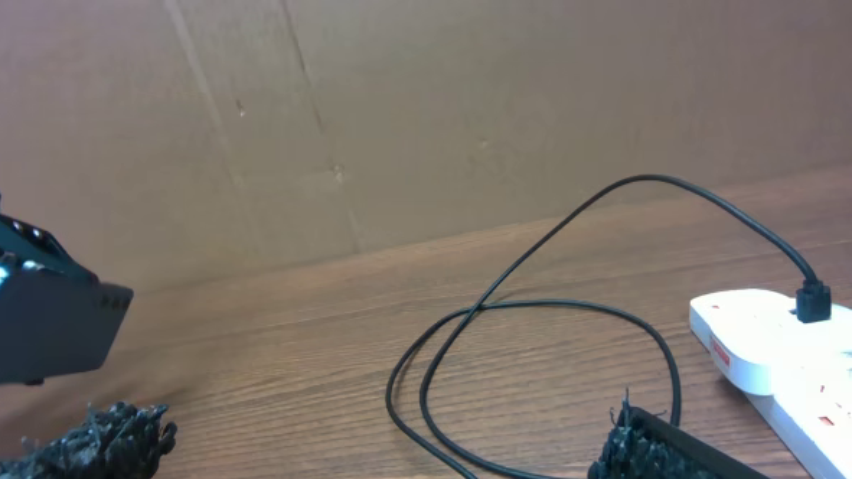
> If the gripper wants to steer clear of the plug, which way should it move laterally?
left
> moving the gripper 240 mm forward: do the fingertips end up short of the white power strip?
no
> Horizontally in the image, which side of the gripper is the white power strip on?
right
